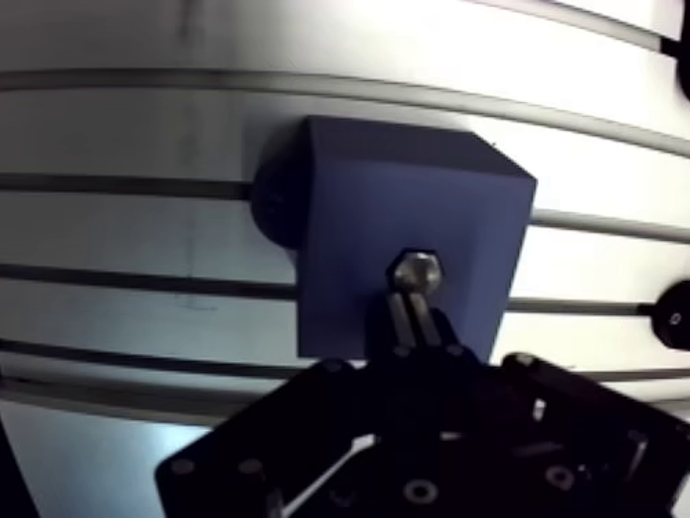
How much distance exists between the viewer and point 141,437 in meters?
0.275

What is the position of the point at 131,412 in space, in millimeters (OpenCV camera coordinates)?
(-118, 86, 270)

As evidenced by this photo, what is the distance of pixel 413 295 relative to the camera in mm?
172

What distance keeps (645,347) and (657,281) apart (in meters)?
0.049

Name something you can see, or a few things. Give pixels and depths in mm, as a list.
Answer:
- bolt (415, 269): 174 mm
- block (350, 193): 163 mm

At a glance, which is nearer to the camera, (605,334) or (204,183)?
(204,183)

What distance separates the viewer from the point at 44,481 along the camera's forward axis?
0.289m

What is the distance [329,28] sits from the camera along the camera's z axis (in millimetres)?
203

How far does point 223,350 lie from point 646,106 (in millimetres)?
253

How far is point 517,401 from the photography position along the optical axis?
0.356 feet

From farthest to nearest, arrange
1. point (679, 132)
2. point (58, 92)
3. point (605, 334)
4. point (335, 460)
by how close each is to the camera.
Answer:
point (605, 334)
point (679, 132)
point (58, 92)
point (335, 460)

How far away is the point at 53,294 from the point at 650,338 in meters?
0.352

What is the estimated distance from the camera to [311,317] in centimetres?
18.0

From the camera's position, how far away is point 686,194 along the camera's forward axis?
0.251 meters

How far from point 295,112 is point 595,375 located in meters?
0.244

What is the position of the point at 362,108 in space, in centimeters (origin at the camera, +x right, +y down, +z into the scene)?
(0.8, -6.4, 22.0)

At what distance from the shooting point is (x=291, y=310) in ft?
0.855

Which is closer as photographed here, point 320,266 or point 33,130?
point 320,266
